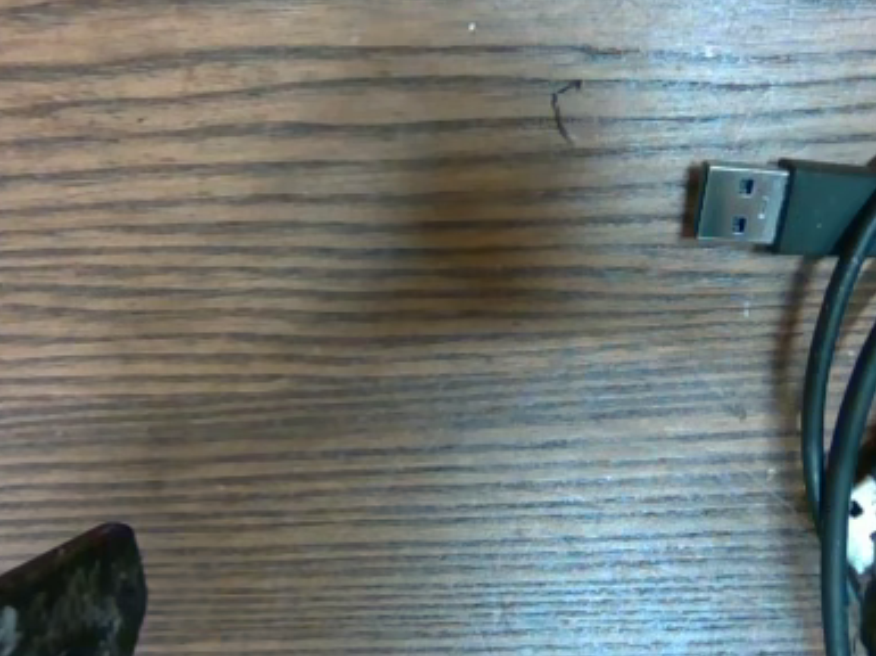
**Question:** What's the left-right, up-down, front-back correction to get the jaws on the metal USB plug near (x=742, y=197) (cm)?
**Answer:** 3.7 cm to the right, 3.7 cm up and 4.3 cm forward

